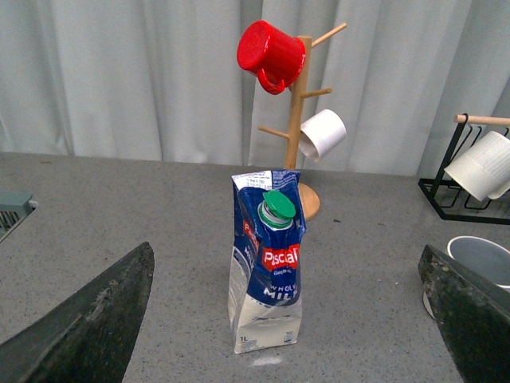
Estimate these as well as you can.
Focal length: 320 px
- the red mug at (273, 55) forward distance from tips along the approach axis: 36.4 centimeters.
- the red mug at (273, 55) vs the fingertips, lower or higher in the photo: Higher.
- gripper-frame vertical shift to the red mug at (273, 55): Up: 2.0 centimeters.
